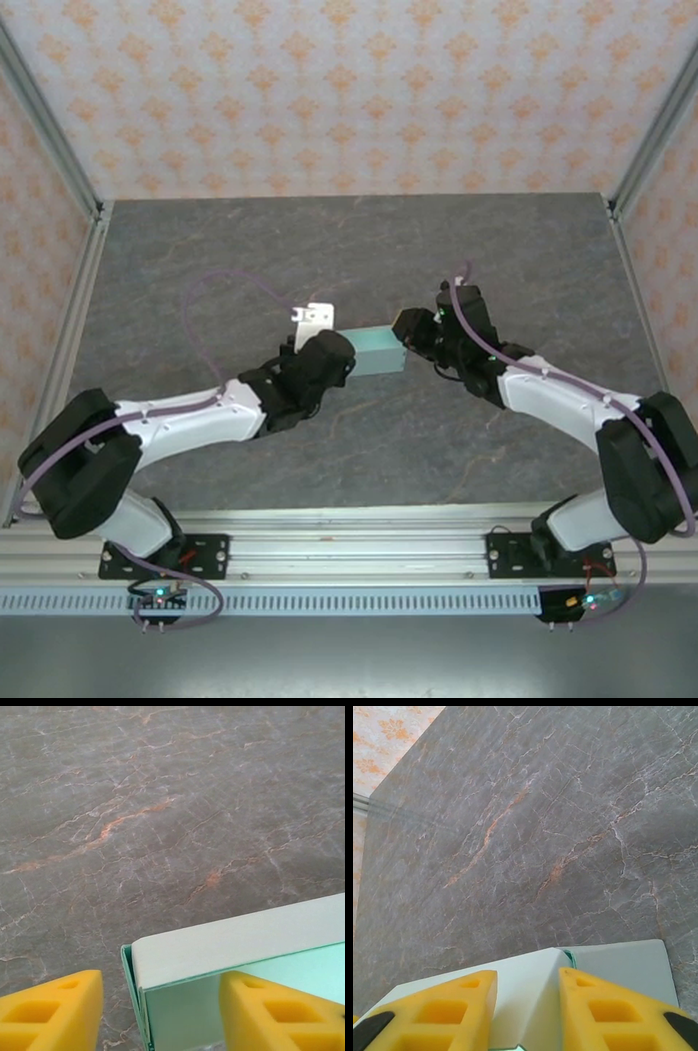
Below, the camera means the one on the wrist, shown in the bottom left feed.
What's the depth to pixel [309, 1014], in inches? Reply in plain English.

The camera sees pixel [309, 1014] at a depth of 2.7in.

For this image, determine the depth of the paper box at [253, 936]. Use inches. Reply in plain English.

In this image, the depth of the paper box at [253, 936] is roughly 4.0in.

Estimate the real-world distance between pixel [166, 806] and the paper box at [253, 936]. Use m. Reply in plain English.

The distance of pixel [166, 806] from the paper box at [253, 936] is about 0.221m.

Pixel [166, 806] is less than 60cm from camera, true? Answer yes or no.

yes

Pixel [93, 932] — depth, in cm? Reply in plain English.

The estimated depth of pixel [93, 932] from the camera is 22.1cm.

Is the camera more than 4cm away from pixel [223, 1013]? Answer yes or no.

yes

